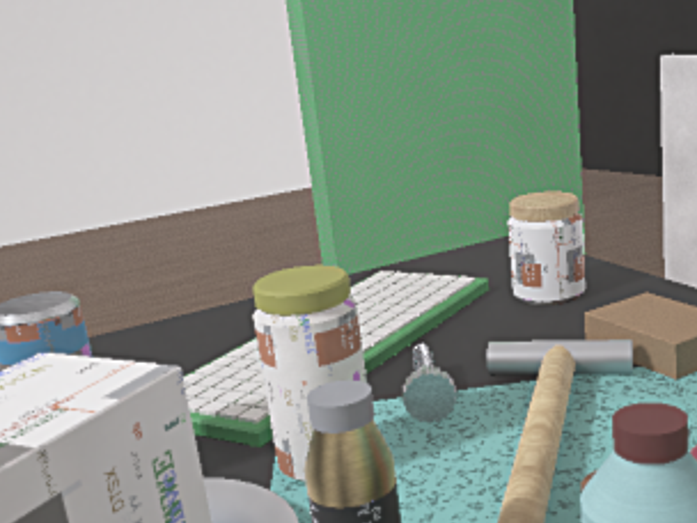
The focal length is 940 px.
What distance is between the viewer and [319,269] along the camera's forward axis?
1.982 ft

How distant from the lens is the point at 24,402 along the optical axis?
1.064ft

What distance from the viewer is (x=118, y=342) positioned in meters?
0.930

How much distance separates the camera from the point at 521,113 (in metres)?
2.322

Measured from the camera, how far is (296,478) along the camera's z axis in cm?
59.7

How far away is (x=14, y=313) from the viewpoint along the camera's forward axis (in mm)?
576

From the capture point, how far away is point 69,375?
1.131 feet

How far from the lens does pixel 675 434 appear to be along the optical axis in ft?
1.145
